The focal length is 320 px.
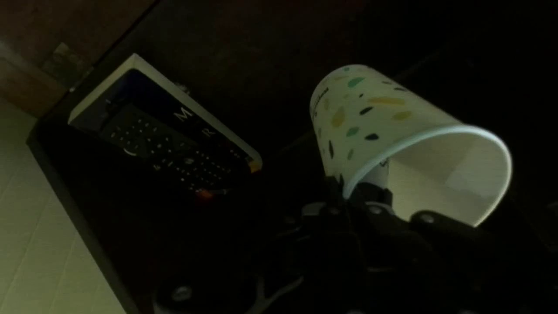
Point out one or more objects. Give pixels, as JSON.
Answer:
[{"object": "cup", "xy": [379, 111]}]

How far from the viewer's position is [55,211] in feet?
2.57

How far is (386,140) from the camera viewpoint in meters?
0.14

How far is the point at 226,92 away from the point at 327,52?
0.393 feet

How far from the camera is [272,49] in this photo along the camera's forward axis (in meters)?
0.33

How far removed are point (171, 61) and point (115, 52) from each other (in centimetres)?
5.2

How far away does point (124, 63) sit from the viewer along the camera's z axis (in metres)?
0.31

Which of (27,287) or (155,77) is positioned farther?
(27,287)

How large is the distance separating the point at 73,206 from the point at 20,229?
50.8 cm

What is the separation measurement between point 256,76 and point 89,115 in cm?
17.7

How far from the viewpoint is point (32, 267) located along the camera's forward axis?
0.69 metres

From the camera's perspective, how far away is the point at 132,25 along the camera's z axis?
0.30 meters

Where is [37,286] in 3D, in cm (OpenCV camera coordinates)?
(-51.9, 27.2, 68.2)

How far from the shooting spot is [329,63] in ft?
1.15

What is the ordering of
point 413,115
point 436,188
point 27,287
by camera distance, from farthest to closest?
1. point 27,287
2. point 436,188
3. point 413,115

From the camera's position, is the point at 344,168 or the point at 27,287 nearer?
the point at 344,168

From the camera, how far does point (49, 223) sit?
759 mm

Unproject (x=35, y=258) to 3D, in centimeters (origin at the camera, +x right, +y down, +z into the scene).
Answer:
(-53.9, 21.8, 70.2)
